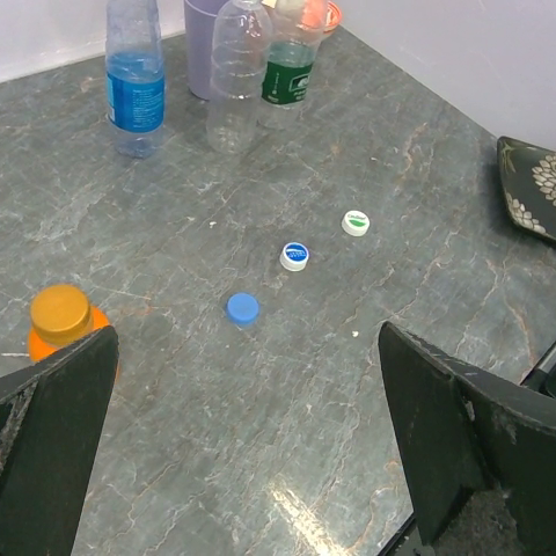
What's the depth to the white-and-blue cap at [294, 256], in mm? 504
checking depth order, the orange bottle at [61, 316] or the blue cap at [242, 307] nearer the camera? orange bottle
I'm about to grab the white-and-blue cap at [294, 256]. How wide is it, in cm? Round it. 3
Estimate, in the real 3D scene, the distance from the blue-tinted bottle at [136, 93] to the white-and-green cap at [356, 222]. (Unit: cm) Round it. 29
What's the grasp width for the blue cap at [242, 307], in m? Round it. 0.03
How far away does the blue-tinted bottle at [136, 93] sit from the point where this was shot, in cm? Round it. 48
